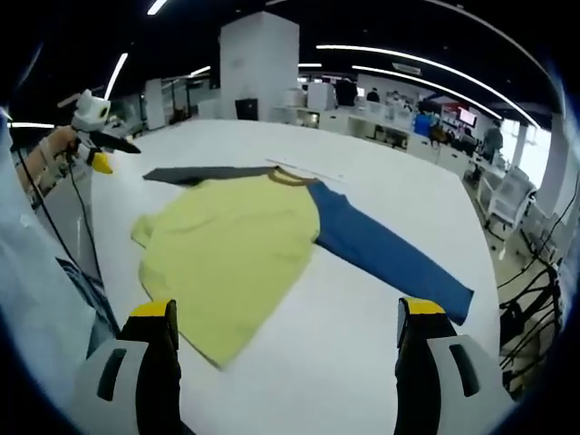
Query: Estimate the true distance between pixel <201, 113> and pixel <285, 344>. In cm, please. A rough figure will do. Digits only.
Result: 233
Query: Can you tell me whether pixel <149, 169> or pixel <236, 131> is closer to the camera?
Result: pixel <149, 169>
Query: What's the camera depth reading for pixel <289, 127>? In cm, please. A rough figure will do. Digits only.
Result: 112
